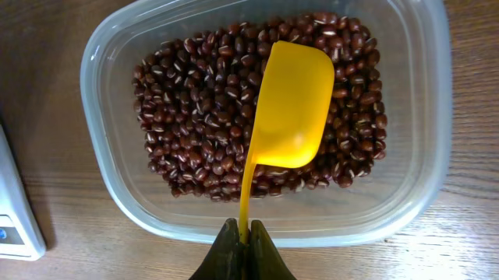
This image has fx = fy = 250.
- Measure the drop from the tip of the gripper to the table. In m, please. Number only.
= 0.095
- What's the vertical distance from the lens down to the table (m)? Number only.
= 0.176
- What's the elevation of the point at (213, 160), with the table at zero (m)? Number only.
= 0.051
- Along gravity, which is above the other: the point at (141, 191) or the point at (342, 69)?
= point at (342, 69)
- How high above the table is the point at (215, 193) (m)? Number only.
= 0.050
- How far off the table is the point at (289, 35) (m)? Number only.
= 0.042
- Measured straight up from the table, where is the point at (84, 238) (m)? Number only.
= 0.000
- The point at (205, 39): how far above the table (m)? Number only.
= 0.048
